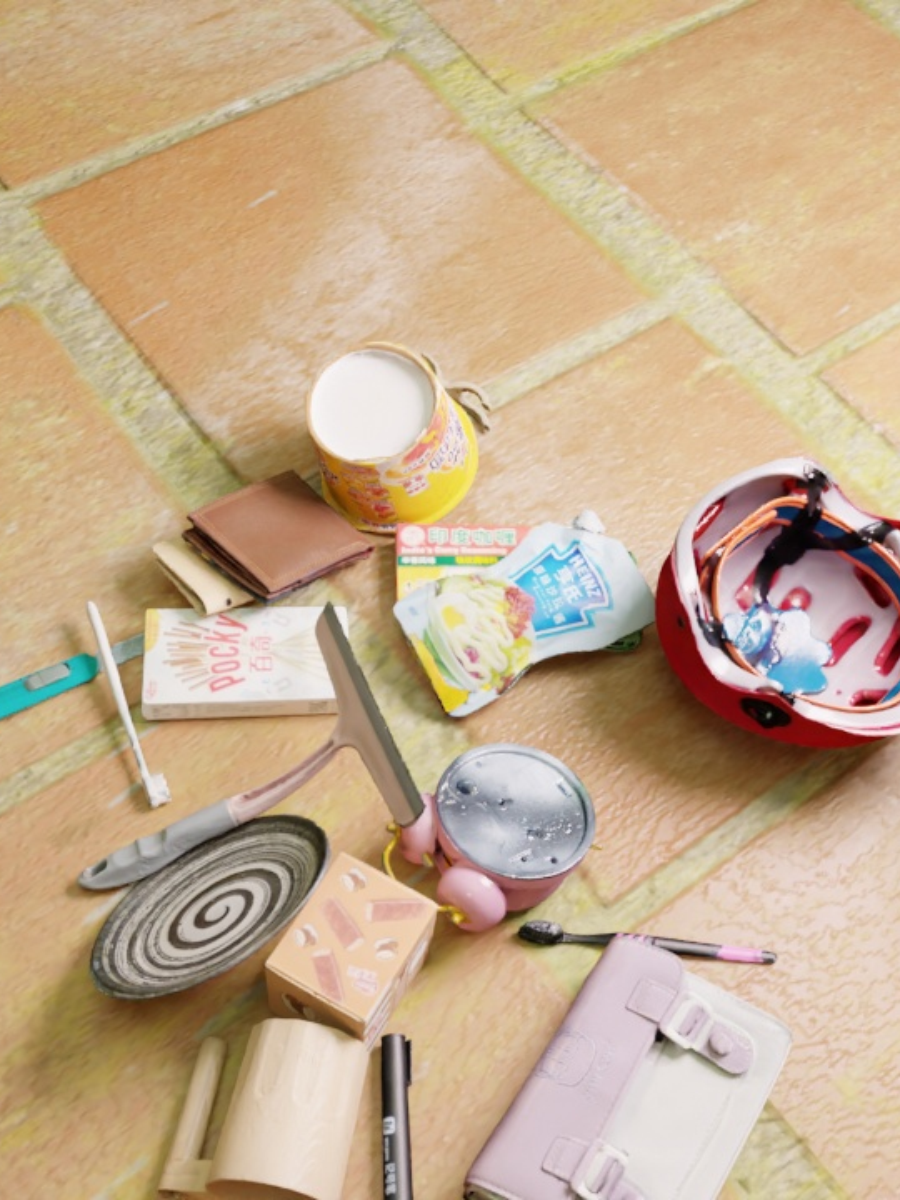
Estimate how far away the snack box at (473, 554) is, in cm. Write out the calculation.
Edges: (394, 576), (535, 527)
Physical span ≈ 12.2 cm
Span in the image = sqrt((535 - 394)^2 + (576 - 527)^2) = 149 px
Focal length ≈ 1530 px
Distance from the camera = focal length * physical span / span in the image = 1530 * 12.2 / 149 = 125.3 cm
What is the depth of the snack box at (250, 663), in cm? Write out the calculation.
Edges: (142, 665), (324, 661)
Physical span ≈ 14.1 cm
Span in the image = sqrt((324 - 142)^2 + (665 - 661)^2) = 182 px
Distance from the camera = focal length * physical span / span in the image = 1530 * 14.1 / 182 = 118.5 cm
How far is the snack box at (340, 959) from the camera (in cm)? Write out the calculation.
Edges: (372, 866), (284, 1016)
Physical span ≈ 11.7 cm
Span in the image = sqrt((372 - 284)^2 + (1016 - 866)^2) = 174 px
Distance from the camera = focal length * physical span / span in the image = 1530 * 11.7 / 174 = 102.9 cm
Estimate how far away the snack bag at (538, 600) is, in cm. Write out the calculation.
Edges: (392, 610), (652, 610)
Physical span ≈ 20.5 cm
Span in the image = 652 - 392 = 260 px
Distance from the camera = focal length * physical span / span in the image = 1530 * 20.5 / 260 = 120.6 cm
